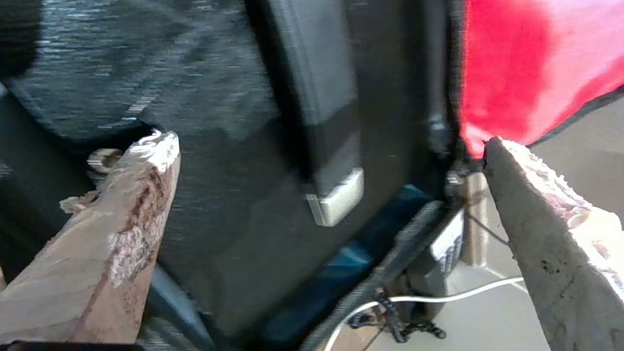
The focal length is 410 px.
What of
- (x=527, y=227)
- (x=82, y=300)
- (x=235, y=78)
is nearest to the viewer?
(x=82, y=300)

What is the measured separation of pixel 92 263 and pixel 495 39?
0.238 metres

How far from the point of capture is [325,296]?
245 mm

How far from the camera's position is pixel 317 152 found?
18.3cm

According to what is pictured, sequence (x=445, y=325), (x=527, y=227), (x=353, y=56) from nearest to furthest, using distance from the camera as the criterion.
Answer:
(x=527, y=227) → (x=353, y=56) → (x=445, y=325)

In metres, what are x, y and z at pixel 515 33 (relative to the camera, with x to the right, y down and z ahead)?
(0.115, -0.080, 0.235)

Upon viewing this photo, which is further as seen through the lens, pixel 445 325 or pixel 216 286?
pixel 445 325

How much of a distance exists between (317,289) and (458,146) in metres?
0.130

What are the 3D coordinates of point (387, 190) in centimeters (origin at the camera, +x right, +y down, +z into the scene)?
(4.8, 0.9, 26.2)

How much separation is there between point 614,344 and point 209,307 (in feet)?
0.536

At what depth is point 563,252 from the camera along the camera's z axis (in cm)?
8.9

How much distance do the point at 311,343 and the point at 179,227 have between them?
11.1cm

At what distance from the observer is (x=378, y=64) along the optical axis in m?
0.195

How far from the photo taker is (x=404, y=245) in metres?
0.267

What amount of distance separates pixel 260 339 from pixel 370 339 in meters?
0.509

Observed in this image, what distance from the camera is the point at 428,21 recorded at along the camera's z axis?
8.24 inches

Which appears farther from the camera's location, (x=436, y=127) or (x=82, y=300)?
(x=436, y=127)

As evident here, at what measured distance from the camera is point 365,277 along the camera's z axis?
255mm

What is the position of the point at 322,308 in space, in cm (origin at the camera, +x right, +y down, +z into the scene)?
(0.6, 7.8, 24.1)

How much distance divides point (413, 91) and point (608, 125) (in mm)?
256

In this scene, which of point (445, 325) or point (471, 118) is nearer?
point (471, 118)

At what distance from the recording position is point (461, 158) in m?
0.276

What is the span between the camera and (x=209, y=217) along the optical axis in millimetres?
172
